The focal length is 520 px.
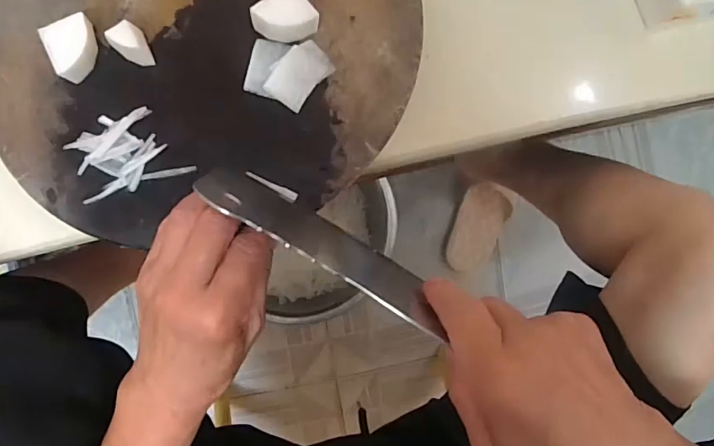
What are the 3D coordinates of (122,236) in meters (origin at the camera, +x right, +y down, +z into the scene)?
(-0.142, 0.008, 0.294)

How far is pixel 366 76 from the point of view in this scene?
0.312 metres

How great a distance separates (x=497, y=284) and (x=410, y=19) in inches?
24.75

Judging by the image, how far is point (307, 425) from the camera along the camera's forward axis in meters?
0.826

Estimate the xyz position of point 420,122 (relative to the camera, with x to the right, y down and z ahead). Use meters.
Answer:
(0.049, -0.072, 0.373)

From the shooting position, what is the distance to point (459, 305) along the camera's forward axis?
0.238 m

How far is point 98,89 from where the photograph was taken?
0.292m

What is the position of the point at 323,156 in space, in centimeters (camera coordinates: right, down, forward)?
(-2.0, -4.0, 31.0)

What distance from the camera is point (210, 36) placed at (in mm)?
300

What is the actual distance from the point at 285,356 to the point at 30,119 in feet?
2.009

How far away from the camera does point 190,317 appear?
0.795ft

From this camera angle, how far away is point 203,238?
0.834 ft

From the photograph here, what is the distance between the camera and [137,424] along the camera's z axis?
0.885 ft

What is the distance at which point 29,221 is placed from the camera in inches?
12.75
